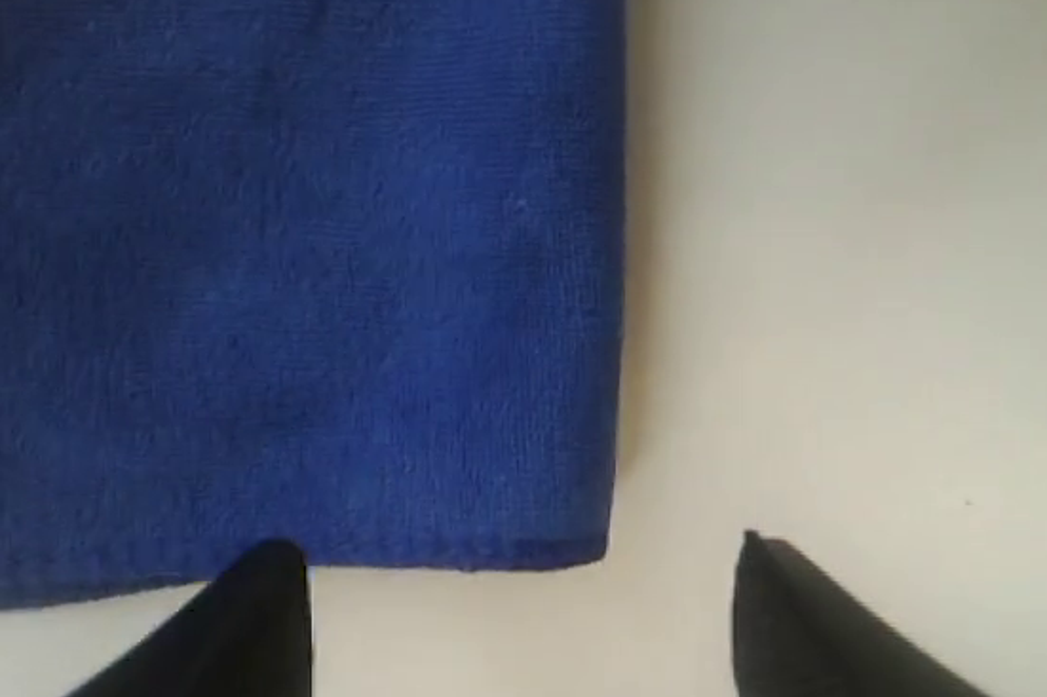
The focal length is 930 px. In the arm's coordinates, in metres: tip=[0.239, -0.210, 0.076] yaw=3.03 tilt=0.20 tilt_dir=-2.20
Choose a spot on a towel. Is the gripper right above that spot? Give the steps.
Towel: at (266, 209)
Where the gripper would land: (491, 479)
Offset right in the picture ≈ -0.040 m
Offset up in the picture ≈ 0.048 m
Picture right, in the arm's axes = (cos(yaw), sin(yaw)) = (cos(3.03), sin(3.03)) = (-0.994, 0.111)
Picture up, in the arm's axes = (-sin(yaw), cos(yaw)) = (-0.111, -0.994)
Move = offset right × picture right + offset up × picture up = -0.040 × (-0.994, 0.111) + 0.048 × (-0.111, -0.994) = (0.034, -0.052) m
Goal = tip + move = (0.239, -0.210) + (0.034, -0.052) = (0.273, -0.262) m
Distance to move = √(0.034² + (-0.052)²) = 0.062 m
Lined up (within 0.02 m)? 0.062 ≥ 0.02, so no
